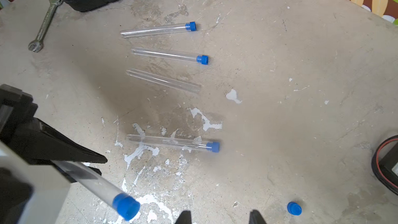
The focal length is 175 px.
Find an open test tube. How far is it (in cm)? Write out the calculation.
Position in the image: (163, 80)
Edge pixels: (126, 71), (200, 90)
Span in pixels = sqrt((200 - 126)**2 + (90 - 71)**2) = 76 px
Actual span ~ 15.5 cm
Depth = focal length * actual span / span in pixels = 175 * 15.5 / 76 = 35.7 cm
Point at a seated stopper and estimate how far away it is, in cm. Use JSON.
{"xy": [125, 207], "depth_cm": 14.9}
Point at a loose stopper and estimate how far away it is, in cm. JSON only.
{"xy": [295, 208], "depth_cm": 24.7}
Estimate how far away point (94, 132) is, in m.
0.313
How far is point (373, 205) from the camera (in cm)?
25.6
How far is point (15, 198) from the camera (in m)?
0.086
